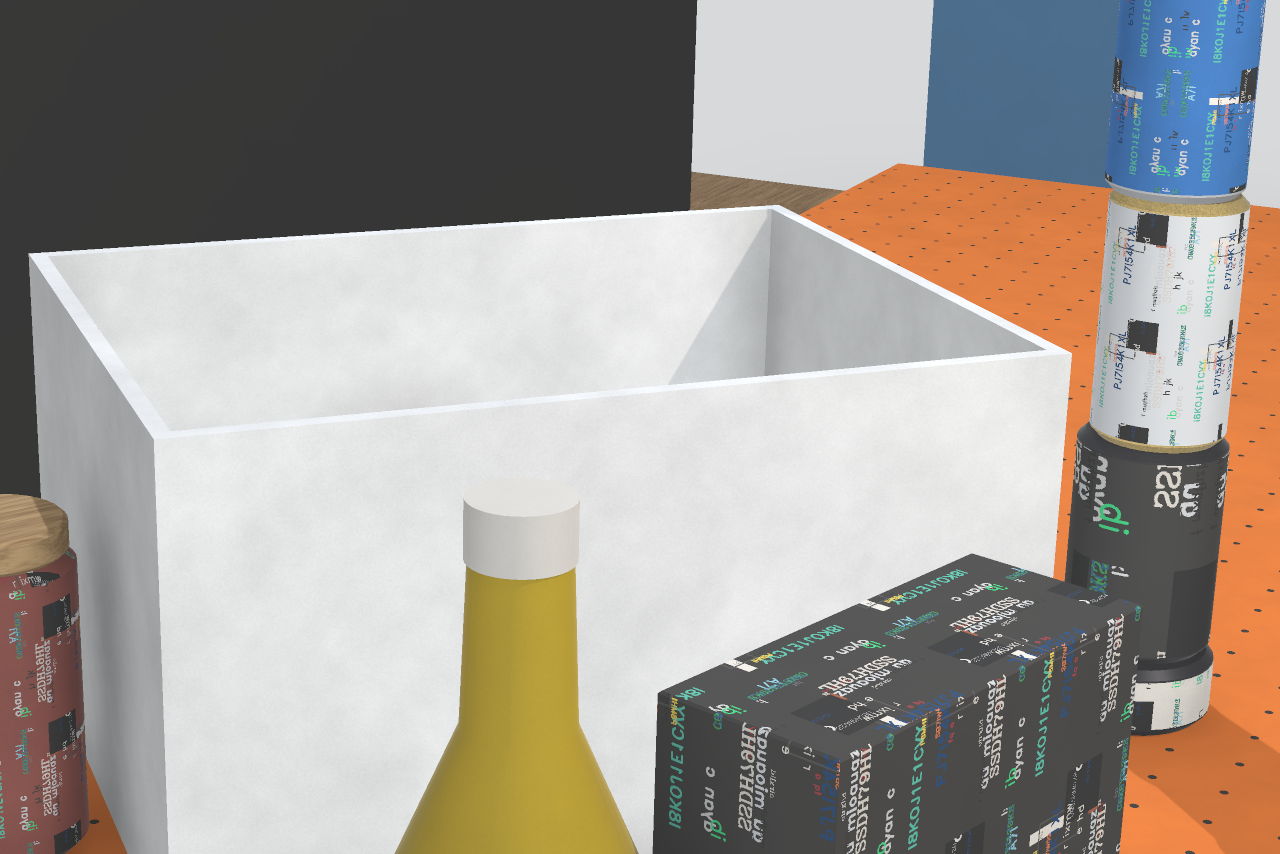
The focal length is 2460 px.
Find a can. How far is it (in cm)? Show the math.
Location: (1168, 323)
Opposite edges: (1157, 452), (1179, 204)
Span in pixels = √((1179 - 1157)² + (452 - 204)²) = 249 px
Actual span ≈ 12.0 cm
Distance from the camera = focal length · actual span / span in pixels = 2460 · 12.0 / 249 = 118.6 cm
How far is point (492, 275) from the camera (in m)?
1.27
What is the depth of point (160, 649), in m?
0.95
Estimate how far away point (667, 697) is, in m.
0.68
